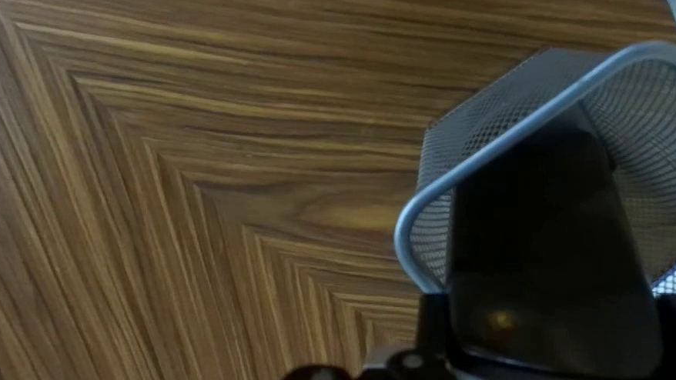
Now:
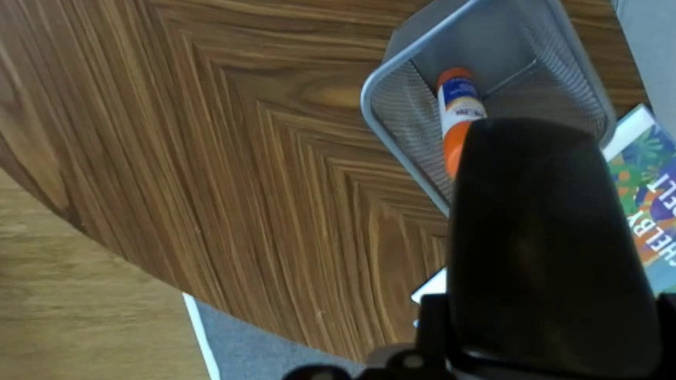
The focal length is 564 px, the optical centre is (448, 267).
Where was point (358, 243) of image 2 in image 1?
out of view
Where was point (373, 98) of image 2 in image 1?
[412, 235]
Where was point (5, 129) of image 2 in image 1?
out of view
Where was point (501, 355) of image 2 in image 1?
moved
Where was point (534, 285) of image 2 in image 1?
moved
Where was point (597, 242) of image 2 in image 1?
moved
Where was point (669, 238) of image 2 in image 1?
out of view
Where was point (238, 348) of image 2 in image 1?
out of view
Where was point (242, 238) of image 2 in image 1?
out of view
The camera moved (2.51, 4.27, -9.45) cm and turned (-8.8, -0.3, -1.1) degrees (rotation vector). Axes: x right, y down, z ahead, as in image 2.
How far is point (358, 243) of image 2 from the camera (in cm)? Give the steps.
In image 1: out of view, so can't triangulate
Depth ≈ 44.5 cm
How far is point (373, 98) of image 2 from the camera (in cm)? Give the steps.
In image 1: (412, 235)
Lens distortion: small
With the camera's turn undone = (412, 235) rotated by (8.8, 0.3, 1.1) degrees = (416, 146)
Shift in y = 146 - 98 = 48 px
Pixels from centre = 146 - 267 = -121 px
Depth = (focal length * move down - pixels from centre * move ahead) / shift = (564 * 4.27 - (-121) * (-9.45)) / 48 = (2408.28 - 1143.45) / 48 = 1264.83 / 48 = 26.4 cm
